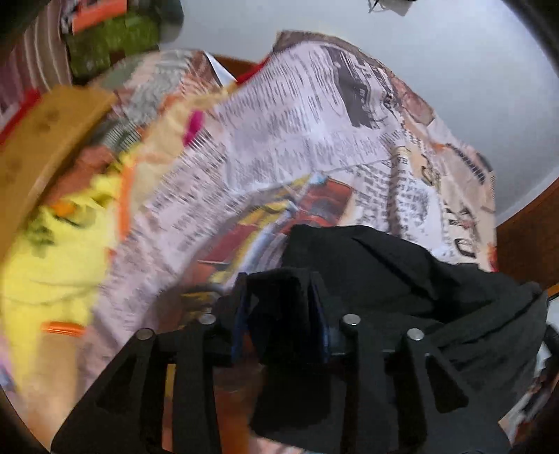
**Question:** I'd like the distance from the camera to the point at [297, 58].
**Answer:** 24.0 centimeters

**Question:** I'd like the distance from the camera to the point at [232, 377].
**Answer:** 14.6 centimeters

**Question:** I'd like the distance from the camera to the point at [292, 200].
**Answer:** 23.1 centimeters

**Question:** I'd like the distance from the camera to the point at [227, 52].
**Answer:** 73.8 centimeters

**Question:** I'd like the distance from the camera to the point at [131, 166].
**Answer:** 19.3 centimeters

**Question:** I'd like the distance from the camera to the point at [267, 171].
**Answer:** 23.2 centimeters

